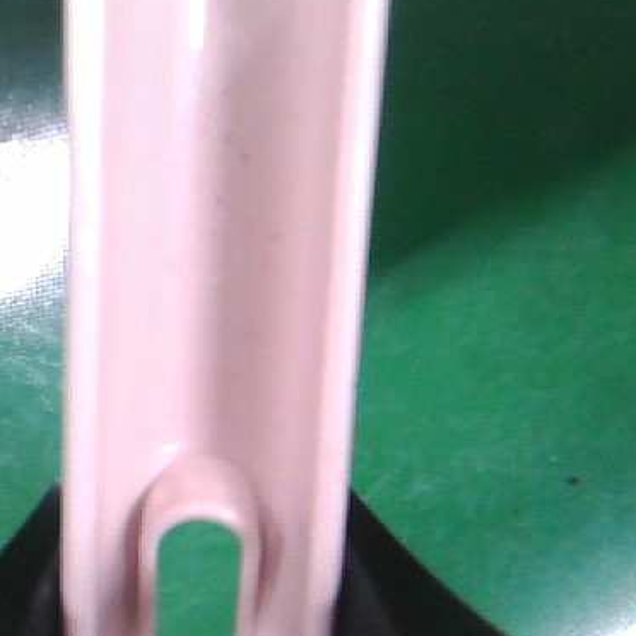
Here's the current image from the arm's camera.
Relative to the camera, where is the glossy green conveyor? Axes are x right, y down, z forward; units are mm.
80, 21, 186
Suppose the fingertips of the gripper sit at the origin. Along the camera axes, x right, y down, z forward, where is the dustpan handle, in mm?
3, -62, -14
